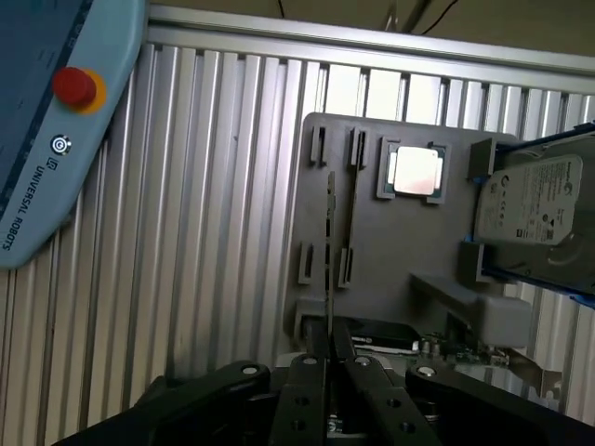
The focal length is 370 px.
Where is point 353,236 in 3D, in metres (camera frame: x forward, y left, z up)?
(0.348, -0.054, -0.009)

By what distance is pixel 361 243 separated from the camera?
348 millimetres

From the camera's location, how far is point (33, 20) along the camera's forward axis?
303 mm

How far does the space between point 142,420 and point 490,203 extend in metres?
0.32

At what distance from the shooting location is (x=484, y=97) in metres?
0.36

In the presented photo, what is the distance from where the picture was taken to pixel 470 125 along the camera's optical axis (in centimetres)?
35.6

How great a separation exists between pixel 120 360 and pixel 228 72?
0.977ft

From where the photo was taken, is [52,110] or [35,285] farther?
[35,285]

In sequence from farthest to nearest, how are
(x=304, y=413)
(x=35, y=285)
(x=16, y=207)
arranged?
(x=35, y=285) > (x=16, y=207) > (x=304, y=413)

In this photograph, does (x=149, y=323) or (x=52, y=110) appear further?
(x=149, y=323)

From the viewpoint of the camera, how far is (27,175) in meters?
0.31

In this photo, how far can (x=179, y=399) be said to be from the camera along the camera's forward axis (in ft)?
0.28

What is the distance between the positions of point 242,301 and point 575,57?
405 mm

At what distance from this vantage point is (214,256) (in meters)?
0.35

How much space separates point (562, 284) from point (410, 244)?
5.24 inches

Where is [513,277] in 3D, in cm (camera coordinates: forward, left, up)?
(28.5, -17.0, -3.9)

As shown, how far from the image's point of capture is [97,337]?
0.35m

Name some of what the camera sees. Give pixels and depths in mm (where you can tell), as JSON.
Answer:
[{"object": "fixture", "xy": [373, 260], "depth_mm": 349}, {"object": "processor chip", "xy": [416, 173], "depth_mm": 334}, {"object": "ram", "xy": [330, 242]}, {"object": "teach pendant", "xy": [46, 120], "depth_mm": 304}, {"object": "hard drive", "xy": [535, 209], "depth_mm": 265}]
